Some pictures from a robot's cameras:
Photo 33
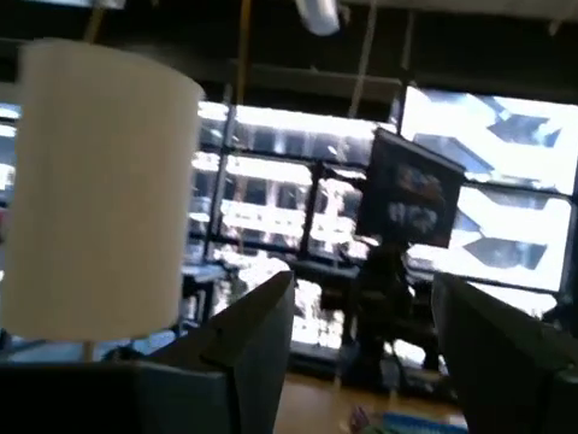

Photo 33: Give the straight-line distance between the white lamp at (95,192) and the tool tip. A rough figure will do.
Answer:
About 0.30 metres
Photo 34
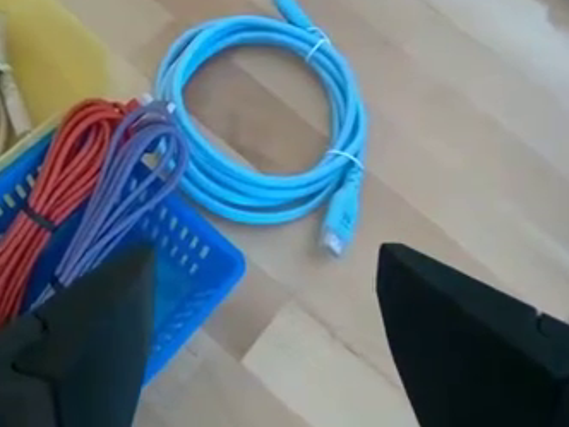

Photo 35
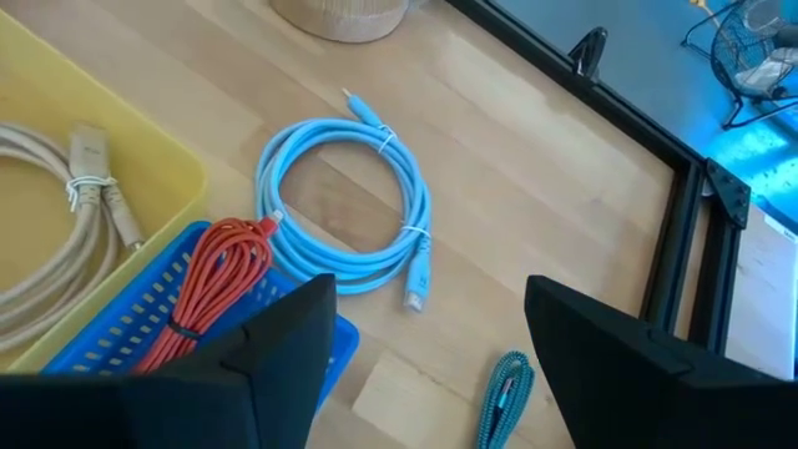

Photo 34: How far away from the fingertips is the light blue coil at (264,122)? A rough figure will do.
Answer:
About 0.25 metres
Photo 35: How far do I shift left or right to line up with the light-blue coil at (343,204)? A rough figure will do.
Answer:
0.05 metres left
